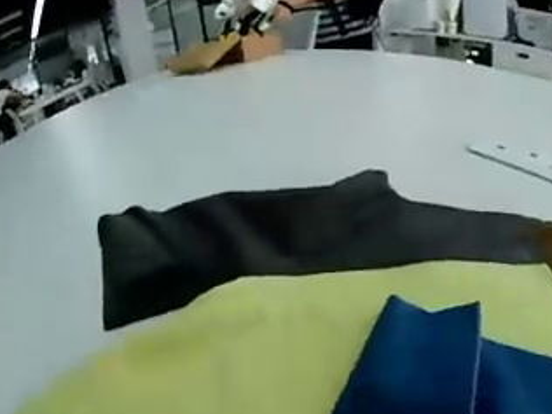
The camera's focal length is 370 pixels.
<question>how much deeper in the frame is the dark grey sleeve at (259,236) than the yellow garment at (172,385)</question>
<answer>8.2 centimeters</answer>
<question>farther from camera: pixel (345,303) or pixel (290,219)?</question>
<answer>pixel (290,219)</answer>
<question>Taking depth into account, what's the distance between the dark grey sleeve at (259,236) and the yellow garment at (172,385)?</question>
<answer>10.4 centimeters</answer>
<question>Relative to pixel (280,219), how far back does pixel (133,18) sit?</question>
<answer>423.7 centimeters</answer>
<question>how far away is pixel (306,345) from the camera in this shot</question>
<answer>13.8 centimeters</answer>
